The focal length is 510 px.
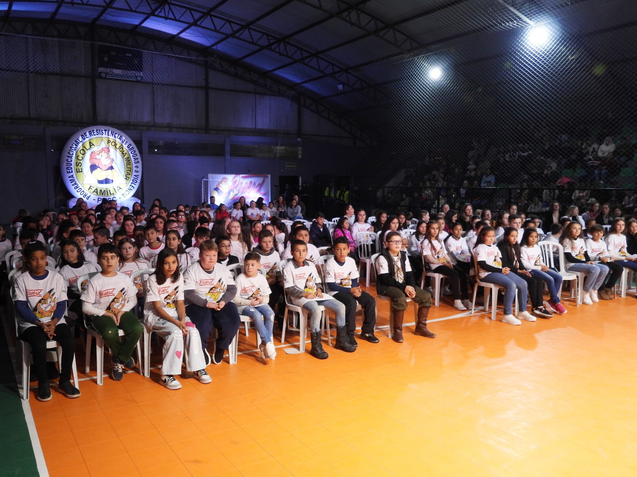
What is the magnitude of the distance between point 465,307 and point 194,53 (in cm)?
1469

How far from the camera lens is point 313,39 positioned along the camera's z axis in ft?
48.5

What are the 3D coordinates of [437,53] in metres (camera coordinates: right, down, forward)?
(2.81, -4.38, 12.12)

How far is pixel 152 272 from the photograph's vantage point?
14.9 ft

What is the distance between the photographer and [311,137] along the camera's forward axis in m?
20.1

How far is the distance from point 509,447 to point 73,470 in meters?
2.52

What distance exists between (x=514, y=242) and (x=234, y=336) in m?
3.75

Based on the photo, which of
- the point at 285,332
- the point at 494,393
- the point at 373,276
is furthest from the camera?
the point at 373,276

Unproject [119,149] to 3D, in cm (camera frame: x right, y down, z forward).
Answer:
(-573, -255, 1480)

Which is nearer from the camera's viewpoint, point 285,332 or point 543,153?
point 285,332

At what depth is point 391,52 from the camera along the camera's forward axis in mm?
14032

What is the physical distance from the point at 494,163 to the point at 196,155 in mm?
9771

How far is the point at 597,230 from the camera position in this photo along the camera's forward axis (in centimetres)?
704

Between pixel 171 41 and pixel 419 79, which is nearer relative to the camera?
pixel 419 79

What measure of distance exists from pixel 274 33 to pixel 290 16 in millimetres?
1725

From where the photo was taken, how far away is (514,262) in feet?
20.7

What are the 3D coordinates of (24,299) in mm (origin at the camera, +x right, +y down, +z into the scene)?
(-2246, 466, 3948)

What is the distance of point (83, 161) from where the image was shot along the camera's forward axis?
1438 centimetres

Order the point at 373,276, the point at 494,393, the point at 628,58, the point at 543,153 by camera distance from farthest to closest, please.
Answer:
the point at 543,153, the point at 628,58, the point at 373,276, the point at 494,393

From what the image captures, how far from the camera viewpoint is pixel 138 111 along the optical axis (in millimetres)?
16803

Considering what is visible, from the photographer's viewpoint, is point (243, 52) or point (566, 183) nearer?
point (566, 183)

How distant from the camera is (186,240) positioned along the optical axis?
743 centimetres

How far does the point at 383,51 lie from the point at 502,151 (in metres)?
4.30
